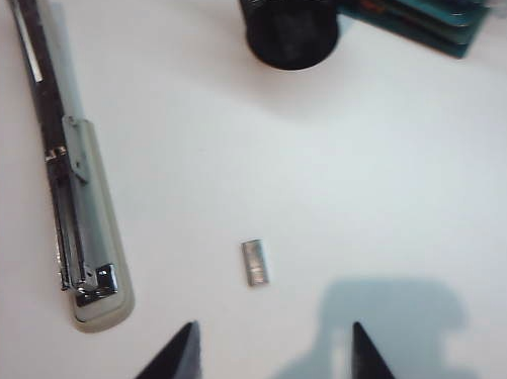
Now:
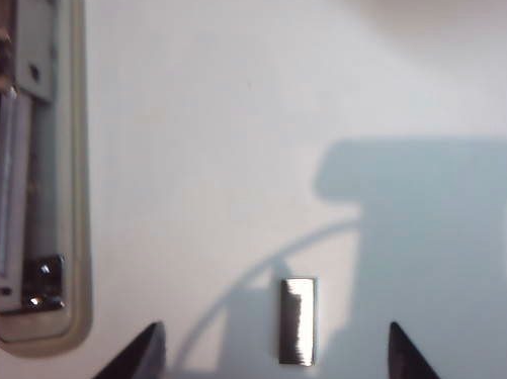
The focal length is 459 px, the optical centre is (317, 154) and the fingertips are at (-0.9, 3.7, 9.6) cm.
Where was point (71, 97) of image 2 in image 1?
[97, 176]
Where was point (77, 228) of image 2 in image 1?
[117, 247]
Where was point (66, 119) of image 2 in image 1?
[98, 189]
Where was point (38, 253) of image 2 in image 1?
[97, 265]
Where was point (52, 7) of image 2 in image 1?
[76, 130]
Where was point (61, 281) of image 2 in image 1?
[113, 277]
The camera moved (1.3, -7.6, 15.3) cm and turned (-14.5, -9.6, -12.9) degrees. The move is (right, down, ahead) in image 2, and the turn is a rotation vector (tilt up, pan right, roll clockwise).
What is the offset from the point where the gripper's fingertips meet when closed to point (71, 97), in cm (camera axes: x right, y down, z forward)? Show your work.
Same point in image 1: (97, 176)
Lens distortion: small
Corrected for the turn = (97, 176) rotated by (14.5, 9.6, 12.9) degrees = (193, 21)
Shift in x = 193 - 71 = 122 px
Pixels from centre = 193 - 317 = -124 px
Depth = (focal length * move right - pixels from centre * move ahead) / shift = (459 * 1.3 - (-124) * 15.3) / 122 = (596.7 - (-1897.2)) / 122 = 2493.9 / 122 = 20.4 cm
Right of the camera = (x - centre x) * depth / focal length = (71 - 317) * 20.4 / 459 = -10.9 cm
Down from the camera = (y - centre y) * depth / focal length = (97 - 154) * 20.4 / 459 = -2.5 cm
From the fingertips = (right, down, depth) - fingertips = (-10.9, -2.5, 20.4) - (-0.9, 3.7, 9.6) = (-10.0, -6.2, 10.8) cm
Is that point where the fingertips would close? no
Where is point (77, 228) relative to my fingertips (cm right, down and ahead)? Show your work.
Same point in image 1: (117, 247)
Lens distortion: small
Corrected for the turn = (117, 247) rotated by (14.5, 9.6, 12.9) degrees = (202, 93)
Shift in y = 93 - 228 = -135 px
Pixels from centre = 93 - 154 = -61 px
Depth = (focal length * move down - pixels from centre * move ahead) / shift = (459 * (-7.6) - (-61) * 15.3) / (-135) = (-3488.4 - (-933.3)) / (-135) = -2555.1 / (-135) = 18.9 cm
Right of the camera = (x - centre x) * depth / focal length = (77 - 317) * 18.9 / 459 = -9.9 cm
Down from the camera = (y - centre y) * depth / focal length = (228 - 154) * 18.9 / 459 = 3.0 cm
From the fingertips = (right, down, depth) - fingertips = (-9.9, 3.0, 18.9) - (-0.9, 3.7, 9.6) = (-9.0, -0.7, 9.3) cm
Is that point where the fingertips would close? no
